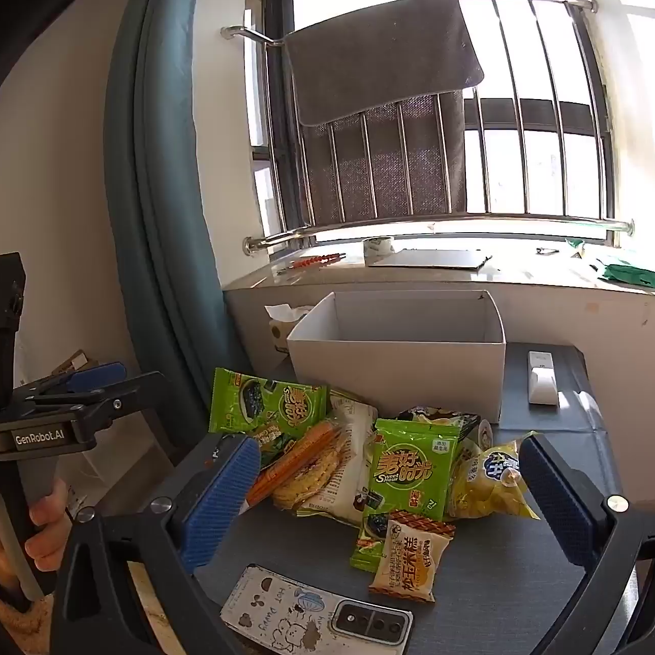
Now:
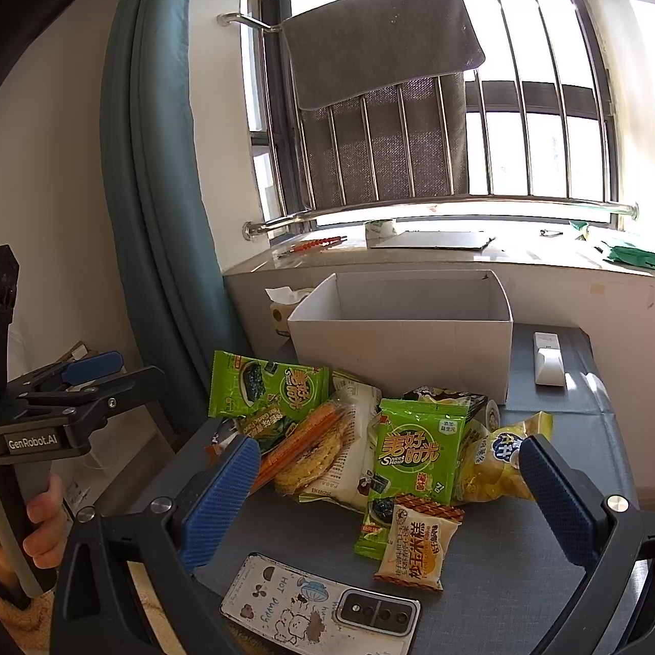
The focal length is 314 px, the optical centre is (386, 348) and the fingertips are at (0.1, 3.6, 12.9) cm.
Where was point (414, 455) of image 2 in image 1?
[408, 473]
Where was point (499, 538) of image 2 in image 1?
[490, 553]
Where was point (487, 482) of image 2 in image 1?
[478, 499]
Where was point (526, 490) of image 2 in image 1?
[515, 506]
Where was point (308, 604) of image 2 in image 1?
[305, 614]
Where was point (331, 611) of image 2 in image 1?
[326, 620]
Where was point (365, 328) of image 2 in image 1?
[362, 349]
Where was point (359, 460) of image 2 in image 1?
[354, 477]
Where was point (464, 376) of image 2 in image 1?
[458, 396]
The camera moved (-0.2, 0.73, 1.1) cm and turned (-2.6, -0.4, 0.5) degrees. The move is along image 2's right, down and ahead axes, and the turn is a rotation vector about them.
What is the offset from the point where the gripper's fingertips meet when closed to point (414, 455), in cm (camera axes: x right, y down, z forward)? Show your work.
Same point in image 1: (408, 473)
Lens distortion: small
With the camera's turn undone = (408, 473) rotated by (2.6, 0.4, -0.5) degrees = (411, 457)
Disparity in x = 411 - 414 = -3 px, too small to triangulate
Depth ~ 25.5 cm
Right of the camera ~ 2.4 cm
Down from the camera ~ 9.1 cm
From the fingertips = (right, down, depth) - fingertips = (2.4, 9.1, 25.5) - (0.1, 3.6, 12.9) = (2.3, 5.5, 12.6) cm
Between the fingers? no
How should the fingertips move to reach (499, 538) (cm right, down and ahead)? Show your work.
Same point in image 1: (490, 553)
Lens distortion: too large to triangulate
Depth ~ 23.0 cm
Right of the camera ~ 10.1 cm
Down from the camera ~ 17.1 cm
From the fingertips = (right, down, depth) - fingertips = (10.1, 17.1, 23.0) - (0.1, 3.6, 12.9) = (10.0, 13.5, 10.1) cm
Between the fingers? no
